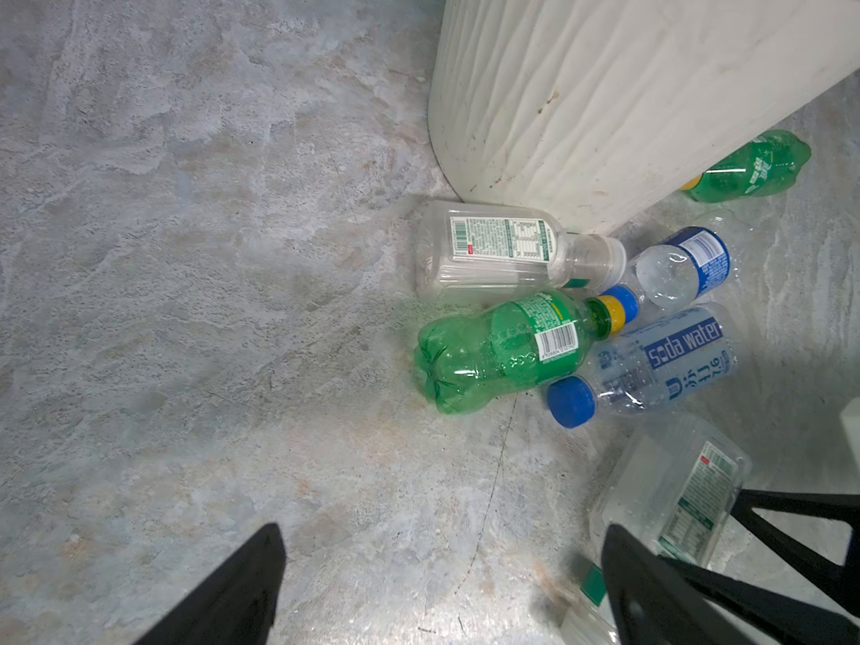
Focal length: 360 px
Tap the green bottle at [759, 171] on its side farthest from the white-capped bottle at [494, 253]. Does it scoot right or left as the camera sees it?
Left.
To slip past the green bottle at [759, 171] without contact, should the gripper travel along the left or right part of the frame?
Left.
